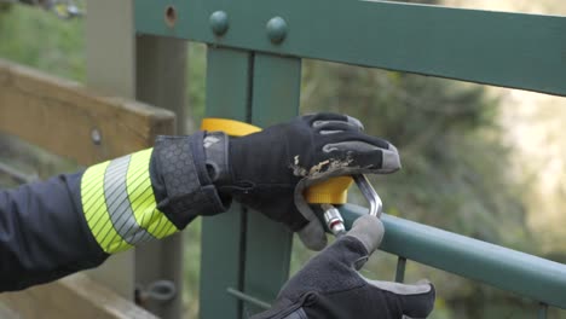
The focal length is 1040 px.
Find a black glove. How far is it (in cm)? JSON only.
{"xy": [301, 167], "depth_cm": 111.8}
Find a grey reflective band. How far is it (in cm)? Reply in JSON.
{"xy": [122, 203], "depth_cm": 119.5}
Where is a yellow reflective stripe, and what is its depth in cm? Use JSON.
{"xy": [99, 210], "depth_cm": 119.5}
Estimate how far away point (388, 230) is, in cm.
112.9
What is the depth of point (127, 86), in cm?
142.4
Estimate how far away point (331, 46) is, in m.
1.148
